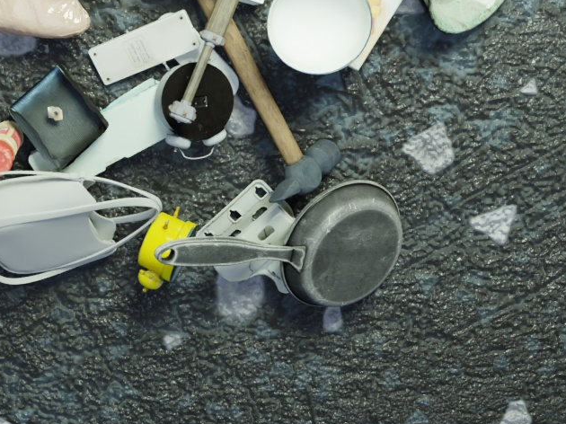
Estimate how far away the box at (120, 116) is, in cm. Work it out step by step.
Endpoints: (29, 165), (159, 81)
Actual size ≈ 19.8 cm
Size in pixels = √((159 − 29)² + (165 − 81)²) = 155 px
Focal length ≈ 820 px
Depth = focal length × actual size / size in pixels = 820 × 19.8 / 155 = 104.7 cm
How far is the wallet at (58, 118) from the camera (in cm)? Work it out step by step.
Endpoints: (28, 90), (84, 151)
Actual size ≈ 10.3 cm
Size in pixels = √((84 − 28)² + (151 − 90)²) = 83 px
Depth = focal length × actual size / size in pixels = 820 × 10.3 / 83 = 101.8 cm
